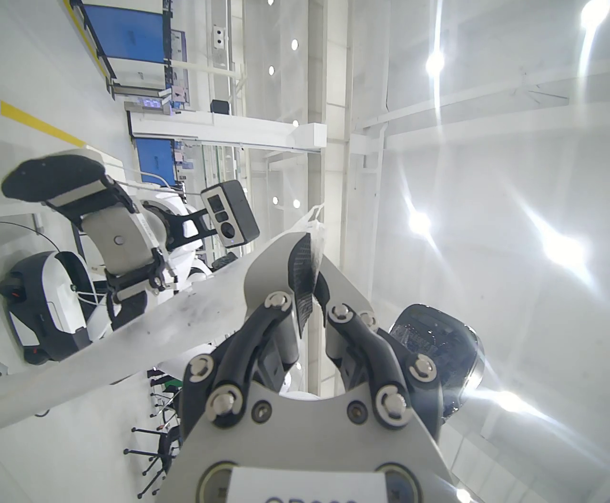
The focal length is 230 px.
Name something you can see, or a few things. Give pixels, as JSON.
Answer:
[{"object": "tape strip", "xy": [143, 324]}]

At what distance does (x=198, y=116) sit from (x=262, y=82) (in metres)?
2.082

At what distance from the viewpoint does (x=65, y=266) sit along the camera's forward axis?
4.537 ft

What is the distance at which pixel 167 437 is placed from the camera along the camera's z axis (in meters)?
2.835

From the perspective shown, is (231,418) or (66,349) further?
(66,349)

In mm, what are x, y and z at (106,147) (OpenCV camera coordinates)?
(-3323, -1680, 3479)

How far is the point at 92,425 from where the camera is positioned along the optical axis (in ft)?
6.296

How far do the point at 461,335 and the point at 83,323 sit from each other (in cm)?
203.4

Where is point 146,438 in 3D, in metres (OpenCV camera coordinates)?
(-2.481, 2.797, 3.169)

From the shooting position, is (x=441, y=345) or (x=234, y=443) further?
(x=441, y=345)

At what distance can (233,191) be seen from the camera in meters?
0.236

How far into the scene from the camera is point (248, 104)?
591.0 centimetres

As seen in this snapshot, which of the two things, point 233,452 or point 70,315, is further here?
point 70,315

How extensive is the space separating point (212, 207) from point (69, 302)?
5.721 ft

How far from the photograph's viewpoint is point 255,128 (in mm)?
5135

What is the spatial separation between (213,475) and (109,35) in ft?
15.781

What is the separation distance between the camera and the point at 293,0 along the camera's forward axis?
4.637 meters

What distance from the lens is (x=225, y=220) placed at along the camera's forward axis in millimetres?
240
